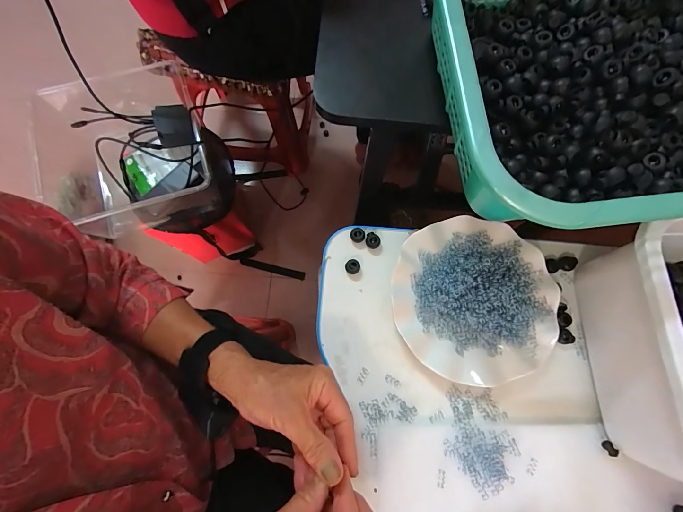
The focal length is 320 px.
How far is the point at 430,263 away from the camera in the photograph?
0.37 meters

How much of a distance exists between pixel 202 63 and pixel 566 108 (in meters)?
0.67

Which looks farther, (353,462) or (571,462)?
(571,462)

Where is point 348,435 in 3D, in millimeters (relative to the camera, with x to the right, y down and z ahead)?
(6, 161, 285)

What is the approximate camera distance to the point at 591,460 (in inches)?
13.04

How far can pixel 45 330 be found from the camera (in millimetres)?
220

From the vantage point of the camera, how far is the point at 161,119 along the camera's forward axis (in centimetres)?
71.7

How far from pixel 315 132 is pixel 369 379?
1.00 metres

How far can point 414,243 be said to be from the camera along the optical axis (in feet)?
1.22

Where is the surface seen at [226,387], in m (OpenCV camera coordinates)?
(-0.104, 0.120, 0.290)

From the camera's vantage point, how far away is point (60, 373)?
0.24m

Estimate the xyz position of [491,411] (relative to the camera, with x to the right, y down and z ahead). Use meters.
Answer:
(0.165, 0.171, 0.350)

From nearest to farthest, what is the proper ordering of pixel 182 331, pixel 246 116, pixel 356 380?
pixel 182 331
pixel 356 380
pixel 246 116

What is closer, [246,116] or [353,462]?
[353,462]

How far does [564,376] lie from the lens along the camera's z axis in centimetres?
36.2

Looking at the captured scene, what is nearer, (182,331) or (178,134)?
(182,331)

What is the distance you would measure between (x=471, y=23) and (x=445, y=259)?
249 mm

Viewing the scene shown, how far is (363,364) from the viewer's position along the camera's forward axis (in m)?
0.36

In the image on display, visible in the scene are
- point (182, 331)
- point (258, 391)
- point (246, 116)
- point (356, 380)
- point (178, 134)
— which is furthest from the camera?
point (246, 116)

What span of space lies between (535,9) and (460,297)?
0.29m

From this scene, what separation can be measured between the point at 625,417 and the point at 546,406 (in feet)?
0.22

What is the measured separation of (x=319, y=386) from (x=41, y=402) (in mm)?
200

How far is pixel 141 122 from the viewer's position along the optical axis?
2.368 ft
